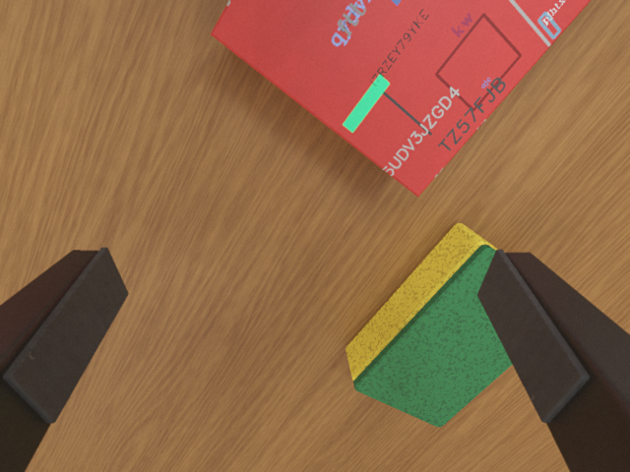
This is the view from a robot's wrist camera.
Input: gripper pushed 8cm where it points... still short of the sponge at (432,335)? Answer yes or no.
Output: no
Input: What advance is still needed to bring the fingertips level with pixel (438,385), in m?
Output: about 0.048m
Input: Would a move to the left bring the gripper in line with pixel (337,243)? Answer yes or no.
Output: no
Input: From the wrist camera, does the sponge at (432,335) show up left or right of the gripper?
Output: right
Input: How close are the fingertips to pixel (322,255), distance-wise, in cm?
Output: about 11.9cm
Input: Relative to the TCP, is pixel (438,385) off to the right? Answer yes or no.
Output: yes
